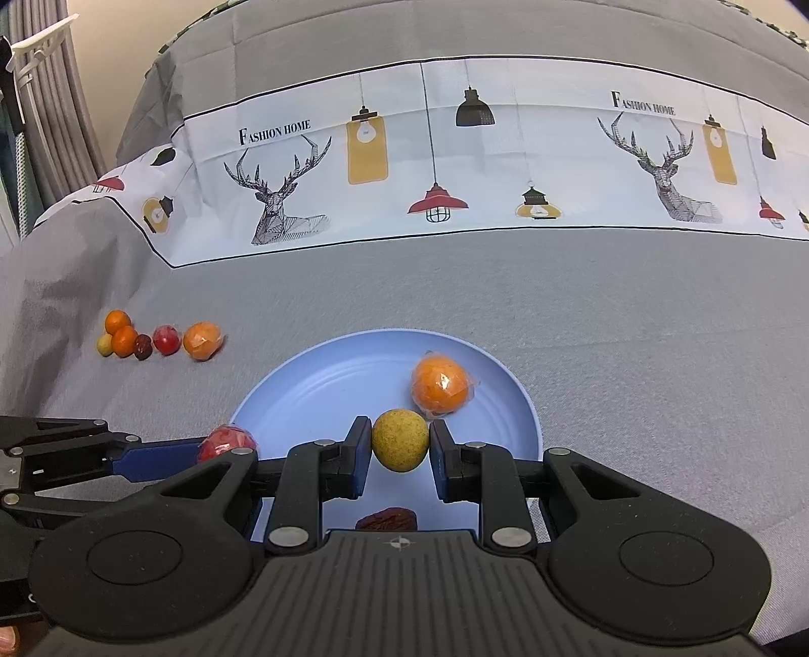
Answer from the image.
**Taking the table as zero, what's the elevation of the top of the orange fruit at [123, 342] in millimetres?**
28

